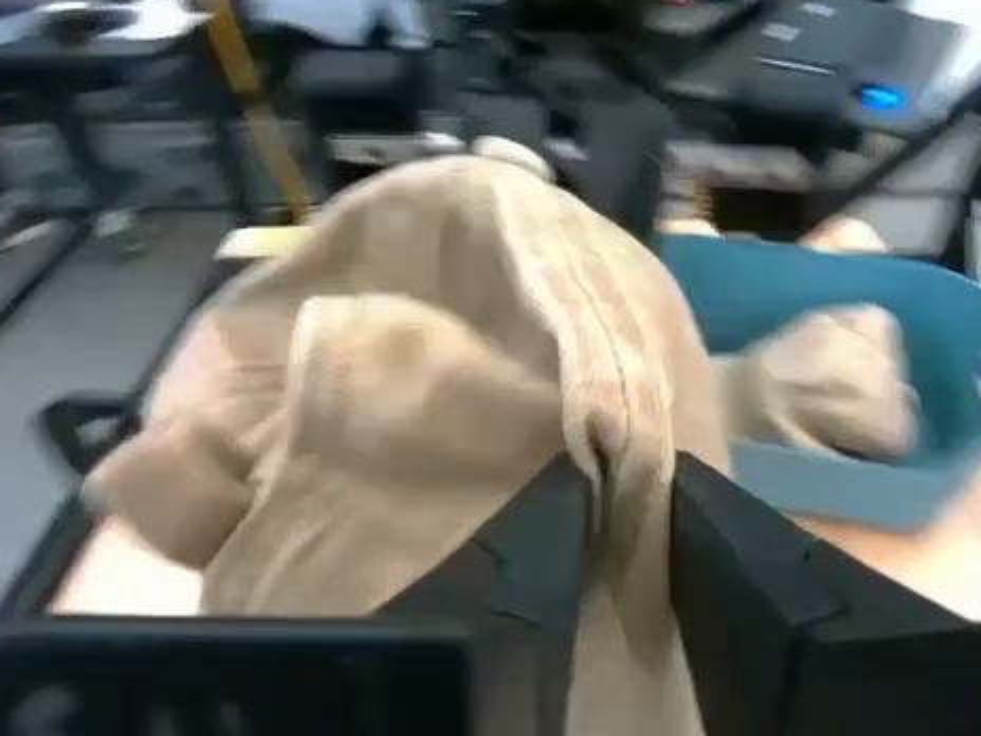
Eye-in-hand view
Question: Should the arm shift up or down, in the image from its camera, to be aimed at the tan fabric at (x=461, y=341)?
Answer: up

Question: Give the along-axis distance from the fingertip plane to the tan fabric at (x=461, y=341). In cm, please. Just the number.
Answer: 2.1

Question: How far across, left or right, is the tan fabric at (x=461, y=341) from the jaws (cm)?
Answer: left 2.9

